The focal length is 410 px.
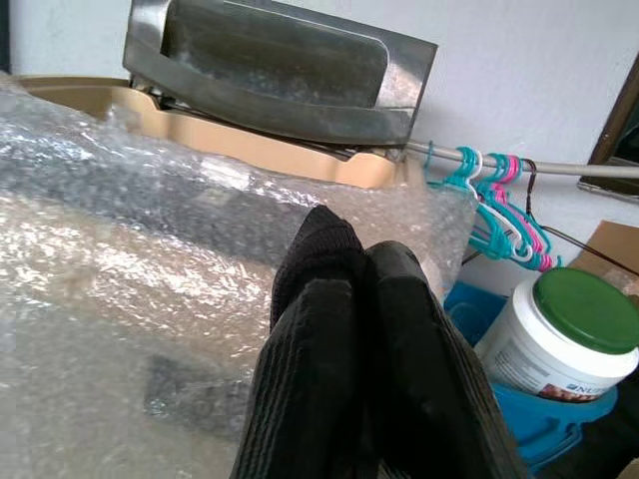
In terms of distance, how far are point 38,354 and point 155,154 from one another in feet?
0.499

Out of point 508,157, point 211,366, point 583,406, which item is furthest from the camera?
point 508,157

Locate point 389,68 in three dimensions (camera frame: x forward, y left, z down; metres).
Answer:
(0.549, -0.096, -0.224)

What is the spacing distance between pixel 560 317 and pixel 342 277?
1.579 feet

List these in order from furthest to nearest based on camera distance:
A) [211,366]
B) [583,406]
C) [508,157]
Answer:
[508,157], [583,406], [211,366]

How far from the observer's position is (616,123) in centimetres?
71.6

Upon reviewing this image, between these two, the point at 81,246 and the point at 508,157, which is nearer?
the point at 81,246

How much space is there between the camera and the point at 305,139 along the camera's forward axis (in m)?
0.589

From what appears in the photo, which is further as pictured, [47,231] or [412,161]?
[412,161]

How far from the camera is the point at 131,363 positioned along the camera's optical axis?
257 mm

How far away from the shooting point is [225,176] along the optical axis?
292mm

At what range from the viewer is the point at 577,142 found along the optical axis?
0.732 m

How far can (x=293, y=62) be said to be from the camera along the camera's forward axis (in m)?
0.580

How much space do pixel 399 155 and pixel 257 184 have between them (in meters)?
0.343

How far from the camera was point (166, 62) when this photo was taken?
23.19 inches

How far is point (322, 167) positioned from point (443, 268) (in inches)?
14.18

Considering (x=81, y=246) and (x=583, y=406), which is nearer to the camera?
(x=81, y=246)

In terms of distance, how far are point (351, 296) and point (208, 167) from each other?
9.73 inches

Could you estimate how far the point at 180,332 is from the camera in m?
0.254

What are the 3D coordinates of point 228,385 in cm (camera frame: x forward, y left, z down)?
(25.4, 5.7, 9.6)

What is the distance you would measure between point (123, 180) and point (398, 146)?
0.398m

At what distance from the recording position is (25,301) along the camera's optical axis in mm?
256

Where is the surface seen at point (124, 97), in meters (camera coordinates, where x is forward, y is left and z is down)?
(0.592, 0.285, -0.199)
